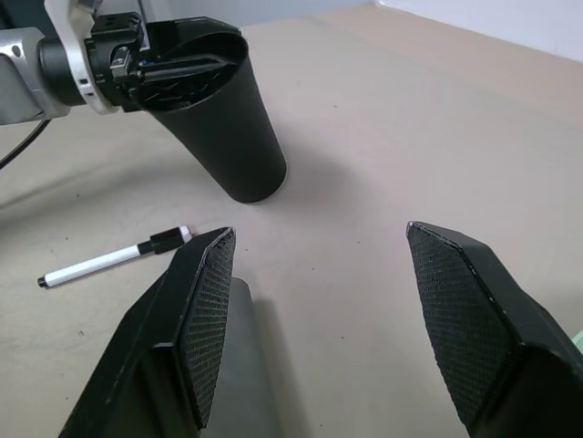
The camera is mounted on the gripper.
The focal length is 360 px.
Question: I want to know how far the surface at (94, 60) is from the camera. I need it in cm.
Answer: About 24.2 centimetres.

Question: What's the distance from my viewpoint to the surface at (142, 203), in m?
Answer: About 0.327 metres.

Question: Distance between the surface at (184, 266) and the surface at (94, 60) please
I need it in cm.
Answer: About 23.2 centimetres.

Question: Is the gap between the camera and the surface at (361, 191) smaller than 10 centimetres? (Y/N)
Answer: N.

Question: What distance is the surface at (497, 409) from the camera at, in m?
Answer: About 0.064 metres.

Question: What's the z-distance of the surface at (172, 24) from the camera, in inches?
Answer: About 10.2 inches.

